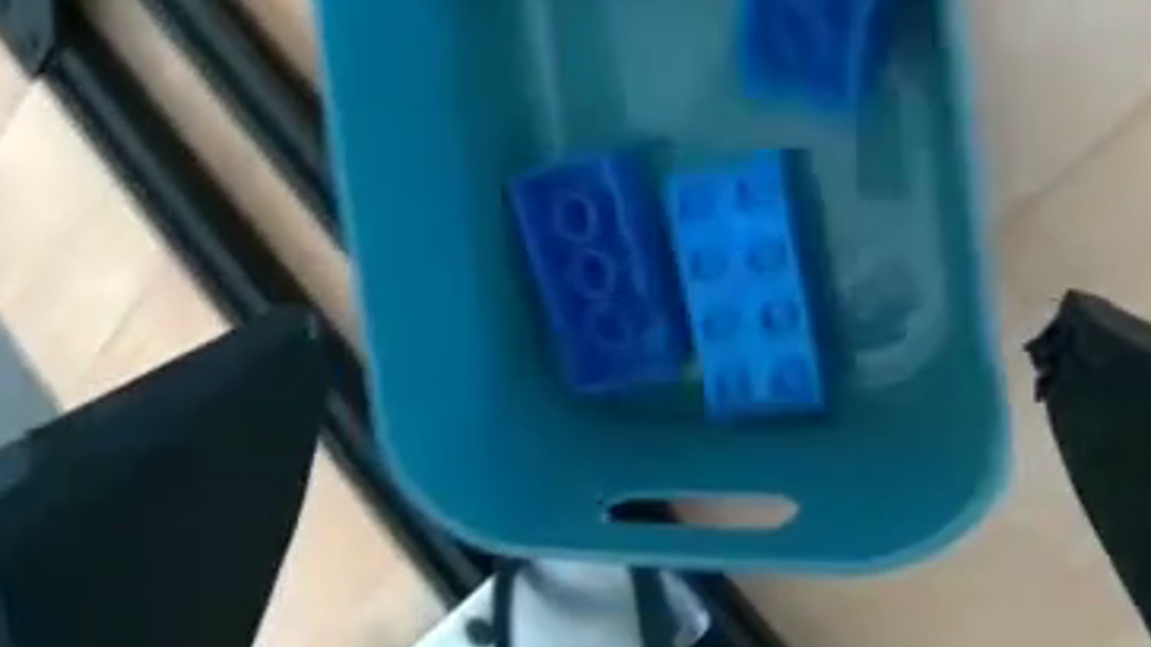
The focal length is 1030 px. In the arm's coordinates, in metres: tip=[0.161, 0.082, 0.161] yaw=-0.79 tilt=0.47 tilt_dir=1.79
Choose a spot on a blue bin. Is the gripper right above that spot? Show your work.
Blue bin: pixel (651, 68)
Where the gripper would land: (912, 180)
Offset right in the image: about -0.072 m
Offset up in the image: about 0.029 m
Image right, in the arm's axes = (cos(yaw), sin(yaw)) = (cos(-0.79), sin(-0.79)) = (0.704, -0.710)
Image up, in the arm's axes = (-sin(yaw), cos(yaw)) = (0.710, 0.704)
Move = offset right * image right + offset up * image up = -0.072 * (0.704, -0.710) + 0.029 * (0.710, 0.704) = (-0.030, 0.072) m
New position = tip + move = (0.161, 0.082) + (-0.030, 0.072) = (0.131, 0.154) m
Distance to move = sqrt((-0.030)^2 + 0.072^2) = 0.078 m
Lined up (within 0.02 m)? 0.078 >= 0.02, so no
